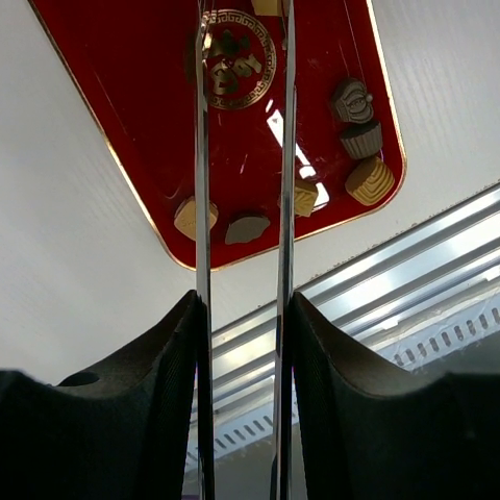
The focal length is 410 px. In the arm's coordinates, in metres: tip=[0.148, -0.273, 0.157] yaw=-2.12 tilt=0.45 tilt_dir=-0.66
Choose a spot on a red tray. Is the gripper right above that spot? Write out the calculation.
Red tray: at (125, 51)
Spot straight below the gripper: (234, 191)
Gap right in the image ≈ -0.062 m
Gap up in the image ≈ 0.086 m
Image right, in the arm's axes = (cos(yaw), sin(yaw)) = (cos(-2.12), sin(-2.12)) = (-0.522, -0.853)
Image up, in the arm's axes = (-sin(yaw), cos(yaw)) = (0.853, -0.522)
Move = gap right × image right + gap up × image up = -0.062 × (-0.522, -0.853) + 0.086 × (0.853, -0.522) = (0.106, 0.008) m
New position = tip + move = (0.148, -0.273) + (0.106, 0.008) = (0.254, -0.265) m
Distance to move = √(0.106² + 0.008²) = 0.106 m
Lined up (within 0.02 m)? 0.106 ≥ 0.02, so no
